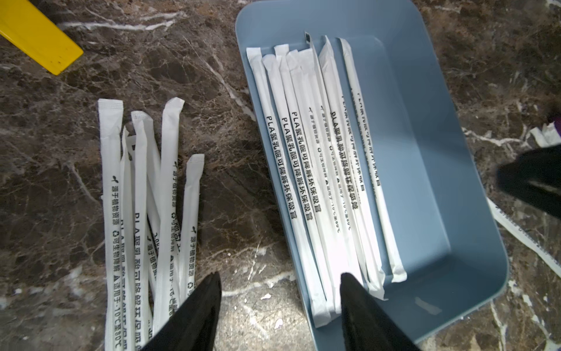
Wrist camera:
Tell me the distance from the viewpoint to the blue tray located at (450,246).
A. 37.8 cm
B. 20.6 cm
B.
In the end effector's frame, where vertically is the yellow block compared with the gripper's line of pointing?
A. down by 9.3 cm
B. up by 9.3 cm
B.
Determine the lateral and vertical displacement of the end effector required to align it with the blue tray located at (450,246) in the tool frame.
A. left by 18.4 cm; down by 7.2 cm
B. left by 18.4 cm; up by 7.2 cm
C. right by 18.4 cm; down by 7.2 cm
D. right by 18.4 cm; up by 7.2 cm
C.
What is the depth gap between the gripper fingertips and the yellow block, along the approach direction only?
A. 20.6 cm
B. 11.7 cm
B.
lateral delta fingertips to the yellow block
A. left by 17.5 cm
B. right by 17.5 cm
A.
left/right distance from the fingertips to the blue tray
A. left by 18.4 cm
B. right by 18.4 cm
B.
